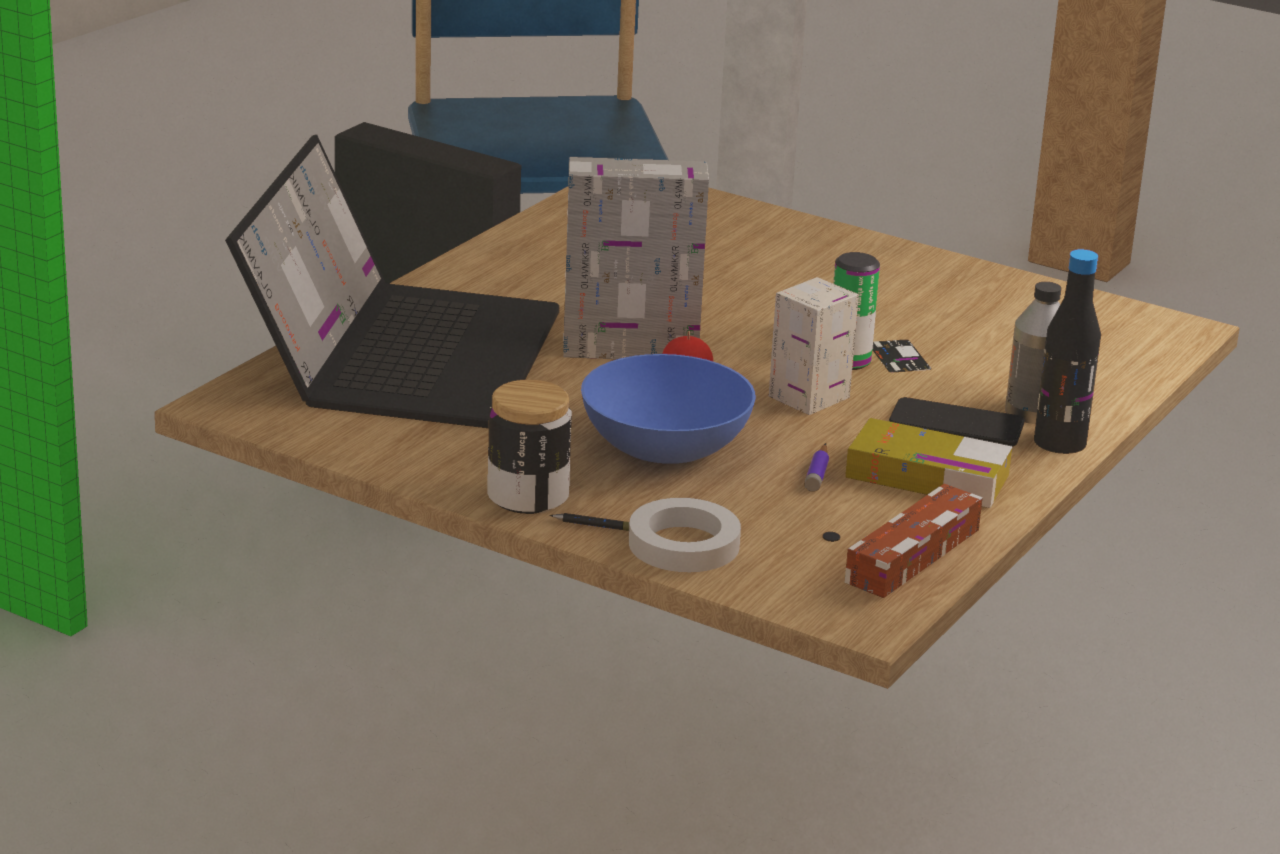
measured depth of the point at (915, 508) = 2.77 m
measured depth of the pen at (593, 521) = 2.79 m
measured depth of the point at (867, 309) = 3.13 m
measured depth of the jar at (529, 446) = 2.77 m
